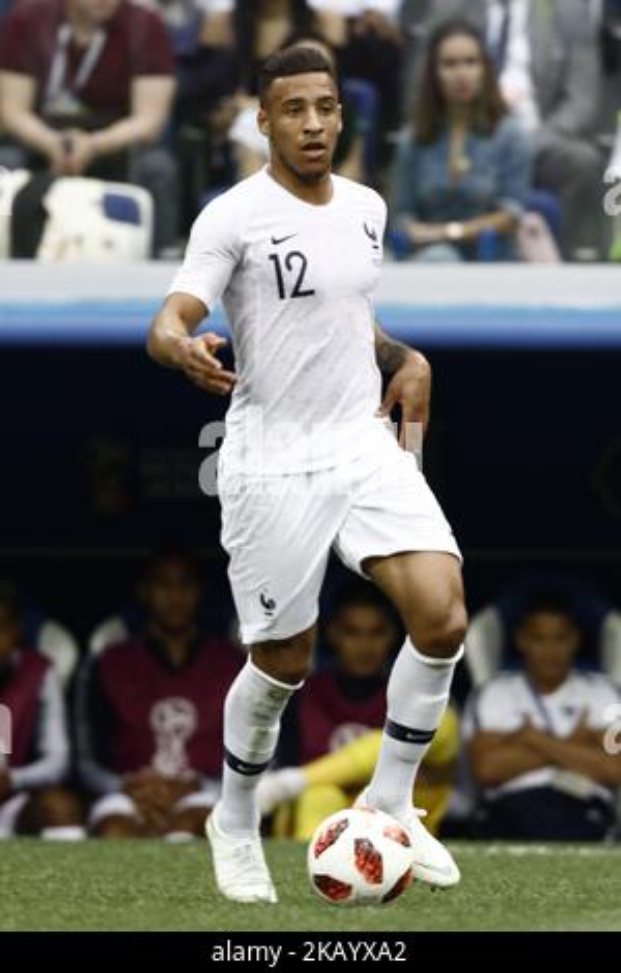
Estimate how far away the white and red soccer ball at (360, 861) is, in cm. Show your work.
Edge pixels: (306, 855), (413, 855)
Physical size ≈ 23.0 cm
Apparent size = 413 - 306 = 107 px
Focal length ≈ 5250 px
Depth = focal length · physical size / apparent size = 5250 · 23.0 / 107 = 1128.5 cm
